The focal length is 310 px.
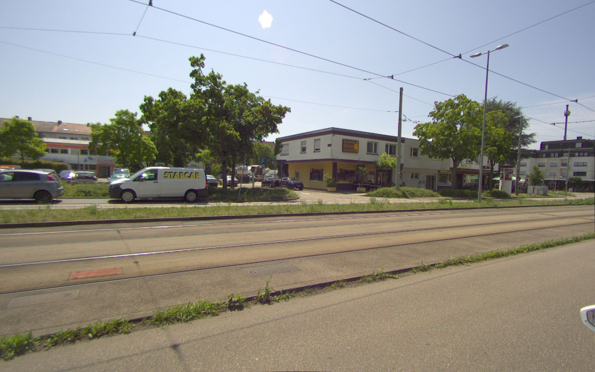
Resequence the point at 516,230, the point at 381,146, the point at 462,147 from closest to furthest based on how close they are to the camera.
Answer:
the point at 516,230
the point at 462,147
the point at 381,146

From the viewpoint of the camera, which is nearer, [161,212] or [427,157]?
[161,212]

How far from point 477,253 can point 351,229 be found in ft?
12.1

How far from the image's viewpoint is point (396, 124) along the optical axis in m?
30.6

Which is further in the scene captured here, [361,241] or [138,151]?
[138,151]

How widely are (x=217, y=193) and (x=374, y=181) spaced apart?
2505cm

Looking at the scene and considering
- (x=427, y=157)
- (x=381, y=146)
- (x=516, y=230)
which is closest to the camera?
(x=516, y=230)

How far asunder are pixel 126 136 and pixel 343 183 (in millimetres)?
27980

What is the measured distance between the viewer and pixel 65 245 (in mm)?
6540

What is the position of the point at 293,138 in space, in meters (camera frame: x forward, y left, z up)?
(41.54, 0.87, 6.51)

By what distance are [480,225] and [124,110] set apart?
42.0m

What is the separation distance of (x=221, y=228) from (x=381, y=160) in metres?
29.7

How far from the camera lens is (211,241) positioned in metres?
7.25

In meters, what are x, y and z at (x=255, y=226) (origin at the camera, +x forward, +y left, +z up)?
(9.49, 1.37, -1.14)

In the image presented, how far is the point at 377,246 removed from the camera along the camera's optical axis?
286 inches

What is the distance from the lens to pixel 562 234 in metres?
9.49

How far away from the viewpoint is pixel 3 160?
3755 centimetres

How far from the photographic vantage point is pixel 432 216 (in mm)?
13395

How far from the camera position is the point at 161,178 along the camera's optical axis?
1686cm

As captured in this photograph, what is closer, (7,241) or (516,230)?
(7,241)

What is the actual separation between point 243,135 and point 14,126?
2865 centimetres

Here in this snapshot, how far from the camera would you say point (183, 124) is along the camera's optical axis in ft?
62.0

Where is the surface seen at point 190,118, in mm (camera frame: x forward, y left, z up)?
(21913, 7858, 4807)
